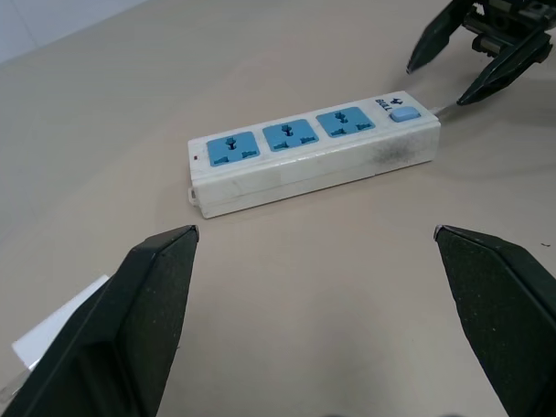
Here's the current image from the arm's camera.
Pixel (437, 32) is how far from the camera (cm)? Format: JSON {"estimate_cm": 30.4}
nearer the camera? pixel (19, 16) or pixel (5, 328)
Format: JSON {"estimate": "pixel (5, 328)"}
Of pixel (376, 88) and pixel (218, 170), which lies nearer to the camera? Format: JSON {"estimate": "pixel (218, 170)"}
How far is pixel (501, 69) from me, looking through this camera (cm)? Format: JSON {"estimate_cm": 26.4}
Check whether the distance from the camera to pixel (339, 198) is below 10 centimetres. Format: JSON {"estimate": false}
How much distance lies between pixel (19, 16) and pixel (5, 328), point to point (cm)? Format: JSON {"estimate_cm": 53.5}
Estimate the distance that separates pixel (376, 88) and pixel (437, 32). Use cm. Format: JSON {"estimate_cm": 7.2}
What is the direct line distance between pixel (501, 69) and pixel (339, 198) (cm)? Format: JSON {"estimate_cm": 15.6}
